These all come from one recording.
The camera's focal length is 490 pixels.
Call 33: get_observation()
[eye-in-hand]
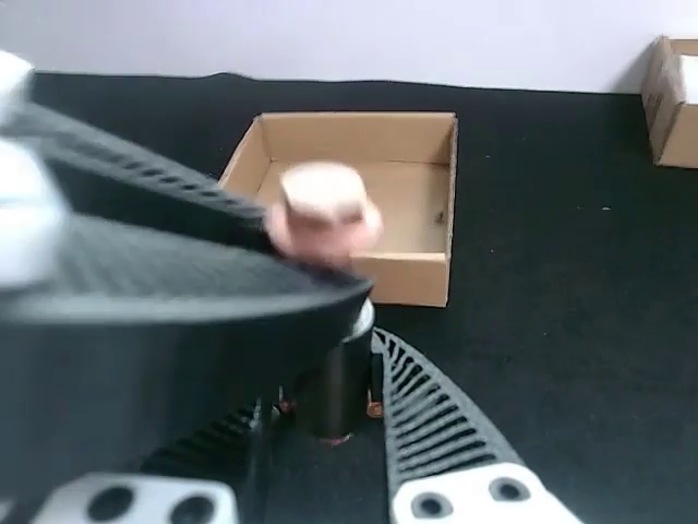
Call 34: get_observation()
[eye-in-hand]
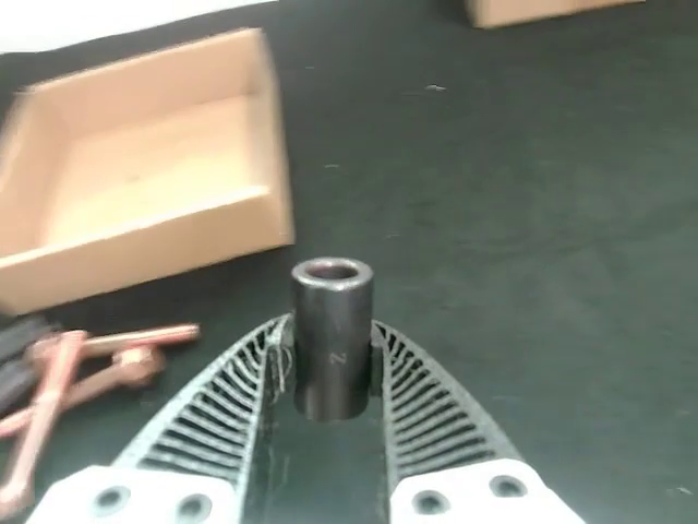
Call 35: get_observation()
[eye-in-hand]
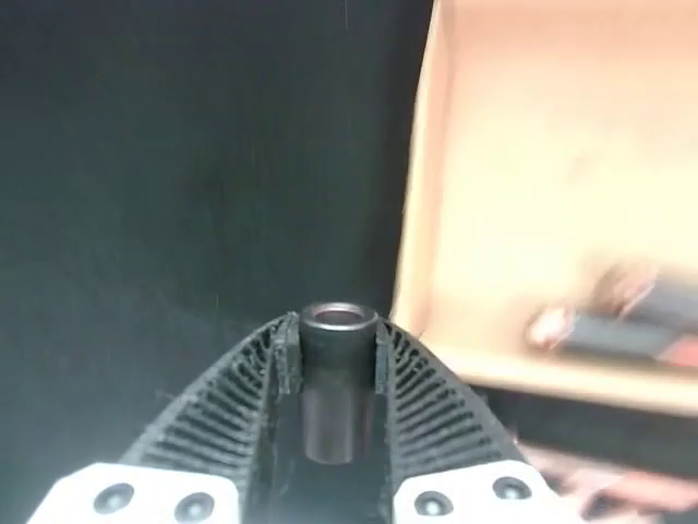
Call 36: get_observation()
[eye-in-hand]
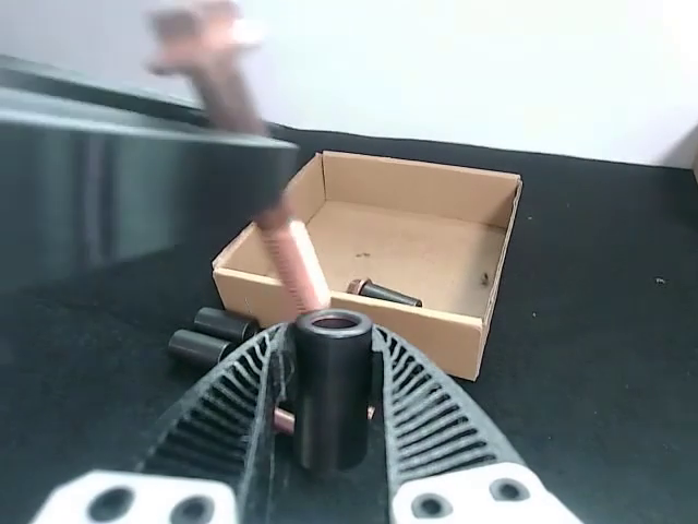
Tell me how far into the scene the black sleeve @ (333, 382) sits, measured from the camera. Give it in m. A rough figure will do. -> Close to 0.12m.
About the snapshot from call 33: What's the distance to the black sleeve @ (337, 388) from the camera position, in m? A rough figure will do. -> Roughly 0.12m.
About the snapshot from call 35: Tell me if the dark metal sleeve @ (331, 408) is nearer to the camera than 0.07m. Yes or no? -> no
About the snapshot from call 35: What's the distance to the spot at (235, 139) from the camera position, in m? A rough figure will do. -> The spot at (235, 139) sits about 0.27m away.
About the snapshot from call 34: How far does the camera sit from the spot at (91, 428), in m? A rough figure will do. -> The camera is 0.23m from the spot at (91, 428).
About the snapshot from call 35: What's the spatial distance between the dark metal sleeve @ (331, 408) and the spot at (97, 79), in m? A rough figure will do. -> I'd say 0.28m.
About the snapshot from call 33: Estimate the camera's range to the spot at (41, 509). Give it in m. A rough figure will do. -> Approximately 0.07m.
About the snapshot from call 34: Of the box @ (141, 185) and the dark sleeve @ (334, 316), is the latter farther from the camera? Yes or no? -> no
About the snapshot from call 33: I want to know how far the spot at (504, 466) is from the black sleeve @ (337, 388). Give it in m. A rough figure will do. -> Roughly 0.05m.
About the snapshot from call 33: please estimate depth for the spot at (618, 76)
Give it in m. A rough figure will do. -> Somewhere near 0.45m.
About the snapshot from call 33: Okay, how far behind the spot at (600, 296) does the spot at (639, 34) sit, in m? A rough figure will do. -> 0.12m behind.
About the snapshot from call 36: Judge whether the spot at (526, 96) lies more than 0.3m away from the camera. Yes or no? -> yes
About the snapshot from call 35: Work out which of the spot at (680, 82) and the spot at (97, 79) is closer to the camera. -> I'd say the spot at (680, 82).
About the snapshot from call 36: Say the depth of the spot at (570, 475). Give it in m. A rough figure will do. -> The depth is 0.22m.
